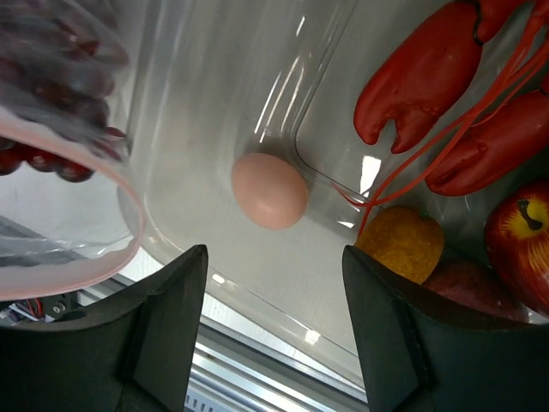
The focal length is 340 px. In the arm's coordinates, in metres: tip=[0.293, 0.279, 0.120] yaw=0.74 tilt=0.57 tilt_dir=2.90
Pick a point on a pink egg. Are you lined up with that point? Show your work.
Pink egg: pixel (269, 189)
Going straight down, the gripper lands at: (326, 180)
Offset right in the picture ≈ -0.029 m
Offset up in the picture ≈ 0.004 m
Picture right, in the arm's axes = (cos(yaw), sin(yaw)) = (cos(0.74), sin(0.74)) = (0.738, 0.674)
Picture up, in the arm's axes = (-sin(yaw), cos(yaw)) = (-0.674, 0.738)
Move = offset right * picture right + offset up * picture up = -0.029 * (0.738, 0.674) + 0.004 * (-0.674, 0.738) = (-0.024, -0.017) m
Goal = tip + move = (0.293, 0.279) + (-0.024, -0.017) = (0.269, 0.262) m
Length of the move = sqrt((-0.024)^2 + (-0.017)^2) = 0.029 m
Lined up (within 0.02 m)? 0.029 >= 0.02, so no
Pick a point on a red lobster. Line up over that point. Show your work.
Red lobster: pixel (439, 56)
Going straight down, the gripper lands at: (326, 180)
Offset right in the picture ≈ 0.060 m
Offset up in the picture ≈ 0.082 m
Picture right, in the arm's axes = (cos(yaw), sin(yaw)) = (cos(0.74), sin(0.74)) = (0.738, 0.674)
Picture up, in the arm's axes = (-sin(yaw), cos(yaw)) = (-0.674, 0.738)
Move = offset right * picture right + offset up * picture up = 0.060 * (0.738, 0.674) + 0.082 * (-0.674, 0.738) = (-0.011, 0.101) m
Goal = tip + move = (0.293, 0.279) + (-0.011, 0.101) = (0.282, 0.380) m
Length of the move = sqrt((-0.011)^2 + 0.101^2) = 0.102 m
Lined up already (within 0.02 m)? 0.102 >= 0.02, so no
